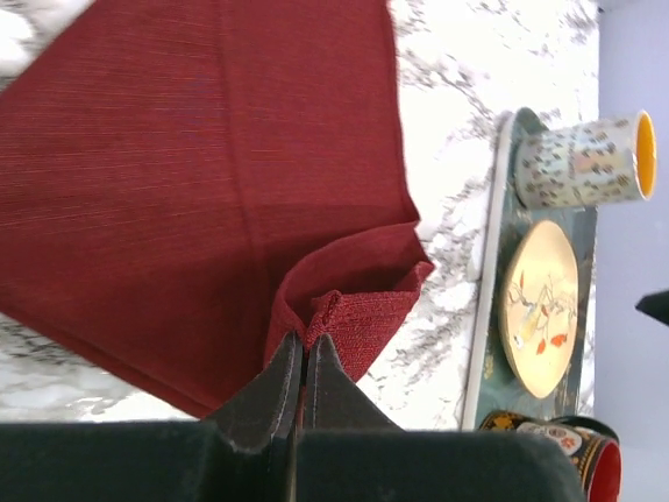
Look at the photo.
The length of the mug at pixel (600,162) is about 0.142m.
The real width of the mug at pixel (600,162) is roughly 0.083m.
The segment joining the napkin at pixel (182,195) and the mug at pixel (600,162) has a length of 0.405m.
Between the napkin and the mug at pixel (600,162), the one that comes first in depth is the napkin.
